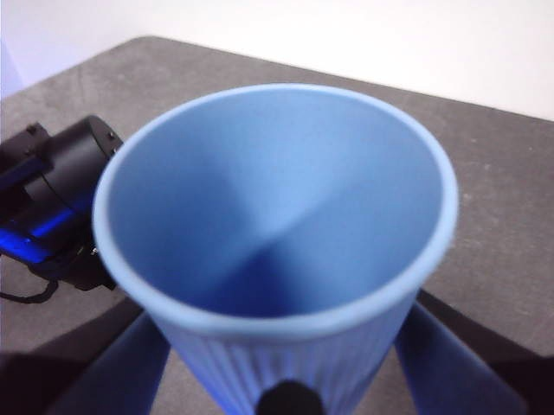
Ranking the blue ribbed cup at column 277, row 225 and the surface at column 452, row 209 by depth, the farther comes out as the blue ribbed cup at column 277, row 225.
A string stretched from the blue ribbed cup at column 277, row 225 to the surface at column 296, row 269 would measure 2.0 centimeters.
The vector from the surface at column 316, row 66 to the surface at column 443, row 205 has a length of 80.9 centimeters.
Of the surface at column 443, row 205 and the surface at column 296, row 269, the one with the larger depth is the surface at column 296, row 269.
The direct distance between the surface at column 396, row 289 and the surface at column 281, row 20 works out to 83.5 centimeters.
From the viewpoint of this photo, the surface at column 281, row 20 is 79.9 centimeters away.
